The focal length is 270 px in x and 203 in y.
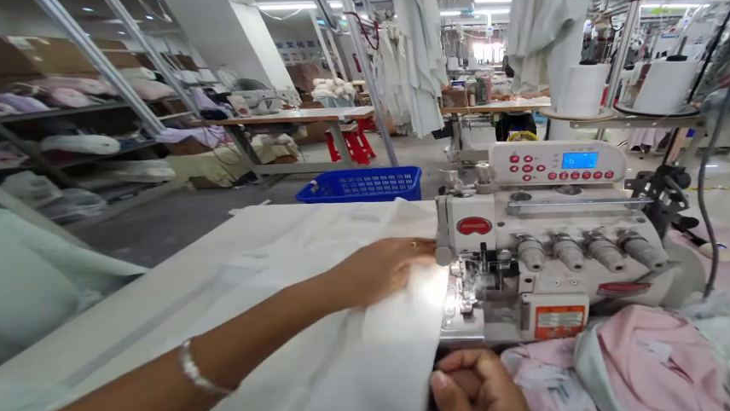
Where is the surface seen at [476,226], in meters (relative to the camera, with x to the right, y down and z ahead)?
(0.100, 0.028, 0.243)

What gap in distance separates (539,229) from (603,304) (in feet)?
0.541

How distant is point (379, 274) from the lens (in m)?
0.286

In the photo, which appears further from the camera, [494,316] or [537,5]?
[537,5]

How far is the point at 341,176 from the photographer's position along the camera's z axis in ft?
7.629

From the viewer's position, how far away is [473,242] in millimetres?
250

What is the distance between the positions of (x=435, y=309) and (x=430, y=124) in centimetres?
140.2

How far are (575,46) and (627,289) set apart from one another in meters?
0.854

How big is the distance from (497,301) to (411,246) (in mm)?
125

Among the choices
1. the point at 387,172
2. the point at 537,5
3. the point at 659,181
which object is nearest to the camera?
the point at 659,181

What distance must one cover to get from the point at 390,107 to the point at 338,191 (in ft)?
4.212

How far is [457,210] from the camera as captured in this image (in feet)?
0.797

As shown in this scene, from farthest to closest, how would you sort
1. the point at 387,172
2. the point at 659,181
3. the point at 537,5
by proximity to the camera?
the point at 387,172, the point at 537,5, the point at 659,181

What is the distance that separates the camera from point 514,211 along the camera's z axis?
244mm

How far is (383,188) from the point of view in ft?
7.511

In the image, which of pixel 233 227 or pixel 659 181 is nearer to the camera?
pixel 659 181

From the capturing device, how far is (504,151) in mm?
263

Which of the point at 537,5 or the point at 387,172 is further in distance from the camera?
the point at 387,172

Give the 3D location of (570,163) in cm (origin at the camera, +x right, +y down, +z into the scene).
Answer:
(21.8, -6.1, 24.3)

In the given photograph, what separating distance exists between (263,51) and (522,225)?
500.7 cm

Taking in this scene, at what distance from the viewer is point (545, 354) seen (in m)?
0.258

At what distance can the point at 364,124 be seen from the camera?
498.4 centimetres

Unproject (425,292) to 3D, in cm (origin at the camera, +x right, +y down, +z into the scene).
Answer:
(6.3, 12.3, 30.0)
